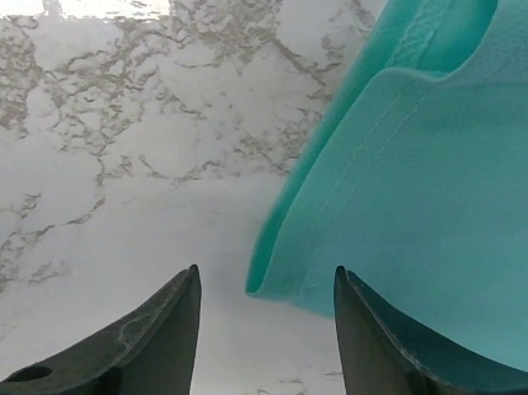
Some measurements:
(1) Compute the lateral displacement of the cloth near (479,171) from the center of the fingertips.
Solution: right 2.6 inches
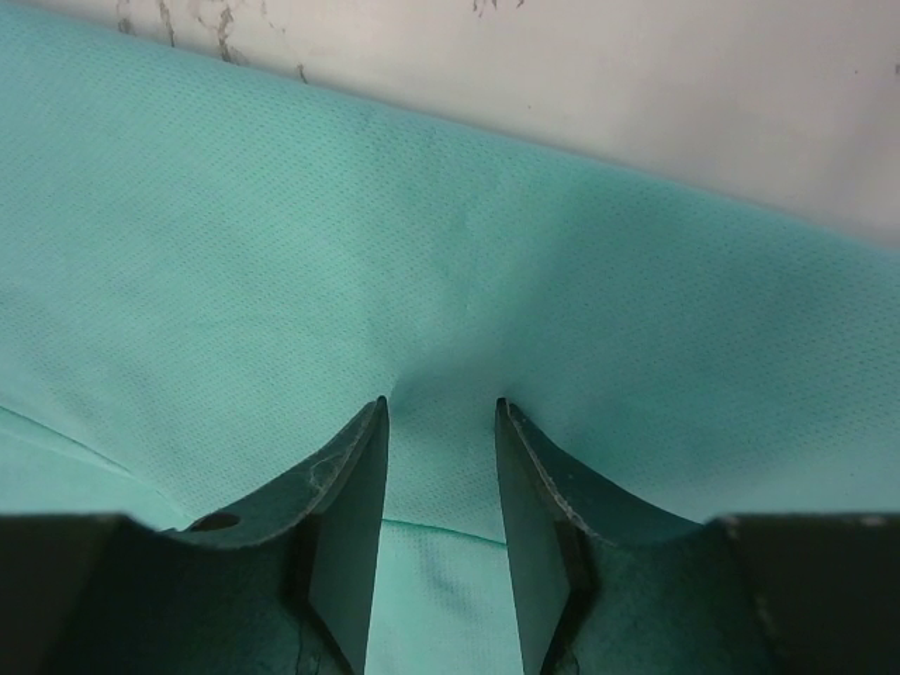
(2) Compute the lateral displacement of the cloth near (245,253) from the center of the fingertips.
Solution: left 2.1 inches
